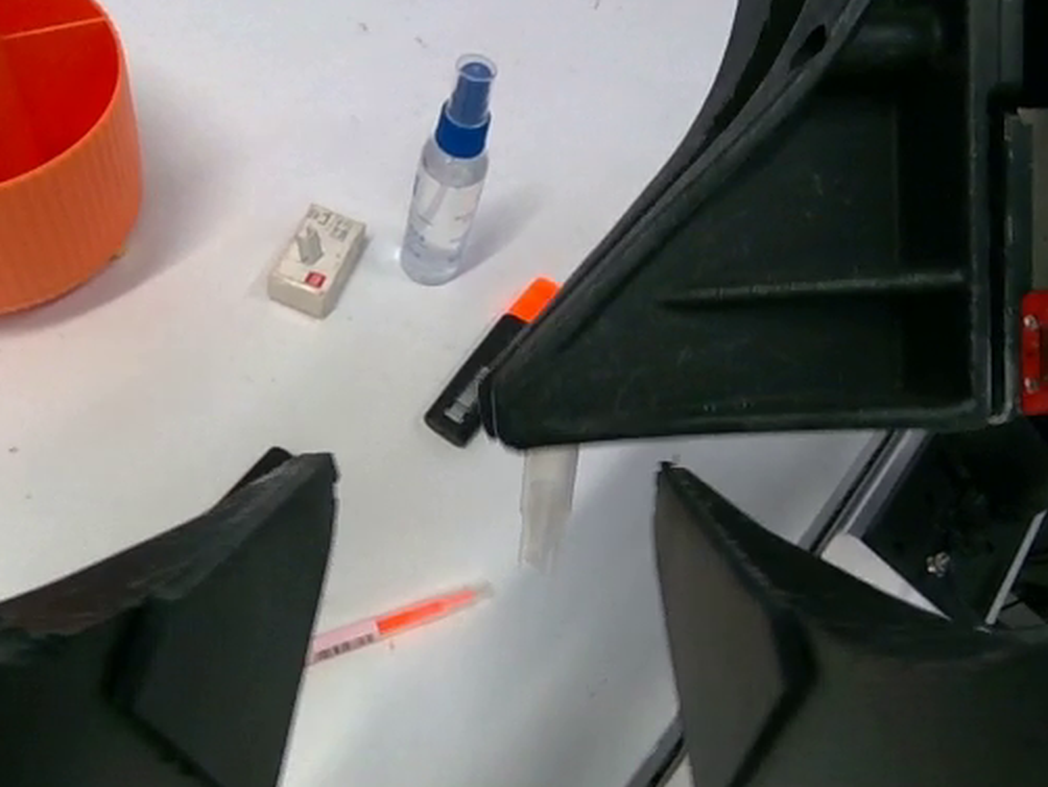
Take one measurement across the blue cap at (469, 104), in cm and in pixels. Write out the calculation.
True span: about 4.2 cm
Edges: (455, 154), (483, 56)
Apparent span = sqrt((483 - 455)^2 + (154 - 56)^2) = 102 px
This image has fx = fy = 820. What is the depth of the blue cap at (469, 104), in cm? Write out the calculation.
Distance from the camera = focal length * true span / apparent span = 820 * 4.2 / 102 = 33.8 cm
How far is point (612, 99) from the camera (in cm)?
54.4
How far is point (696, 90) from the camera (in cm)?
57.2
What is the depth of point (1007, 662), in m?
0.042
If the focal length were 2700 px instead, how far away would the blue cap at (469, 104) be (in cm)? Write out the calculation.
Distance from the camera = focal length * true span / apparent span = 2700 * 4.2 / 102 = 111.2 cm
